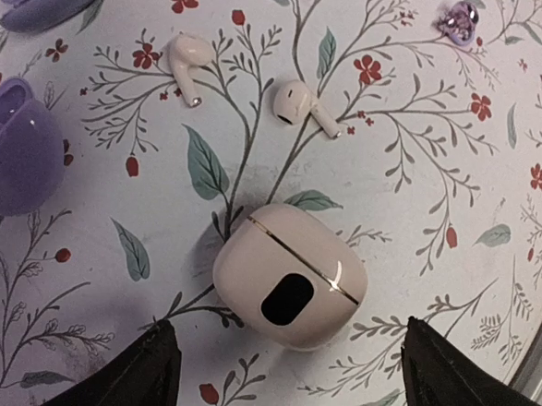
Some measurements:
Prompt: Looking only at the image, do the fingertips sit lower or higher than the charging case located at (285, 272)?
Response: Lower

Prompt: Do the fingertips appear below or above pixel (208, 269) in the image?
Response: Below

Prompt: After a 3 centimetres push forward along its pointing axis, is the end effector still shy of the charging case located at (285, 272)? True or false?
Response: False

